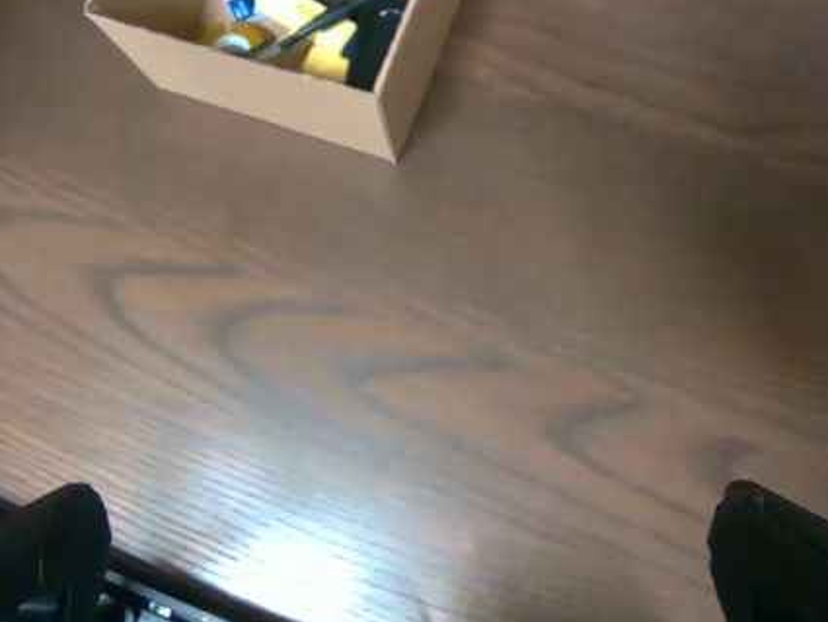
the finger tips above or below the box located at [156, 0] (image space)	below
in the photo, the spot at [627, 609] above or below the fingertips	below
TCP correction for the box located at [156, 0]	16.8 cm to the left; 7.9 cm up
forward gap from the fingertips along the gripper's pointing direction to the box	40.1 cm
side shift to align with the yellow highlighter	8.5 cm to the left
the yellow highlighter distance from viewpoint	43.5 cm
